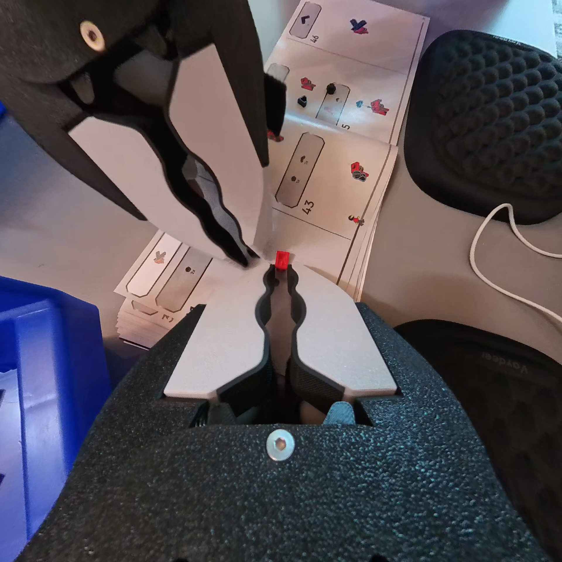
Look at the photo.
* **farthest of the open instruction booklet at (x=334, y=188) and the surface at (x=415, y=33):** surface at (x=415, y=33)
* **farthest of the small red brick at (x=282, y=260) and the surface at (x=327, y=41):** surface at (x=327, y=41)
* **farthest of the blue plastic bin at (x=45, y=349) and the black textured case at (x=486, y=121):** black textured case
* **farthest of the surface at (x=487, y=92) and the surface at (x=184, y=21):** surface at (x=487, y=92)
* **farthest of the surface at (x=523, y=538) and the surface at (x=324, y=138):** surface at (x=324, y=138)
